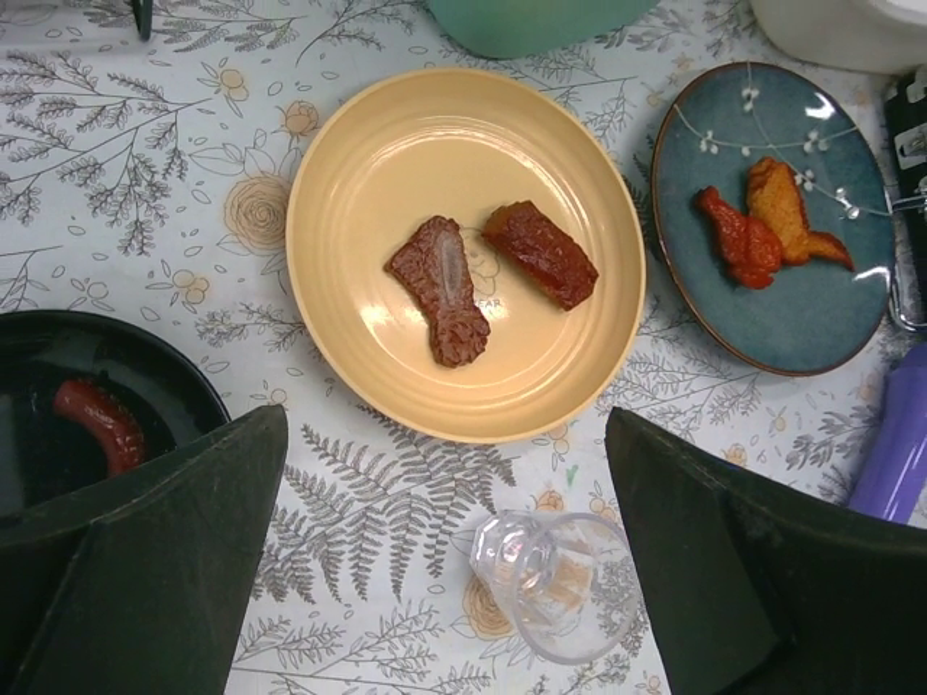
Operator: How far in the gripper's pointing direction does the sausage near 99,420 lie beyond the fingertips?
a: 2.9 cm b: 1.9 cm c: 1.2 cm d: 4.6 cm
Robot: d
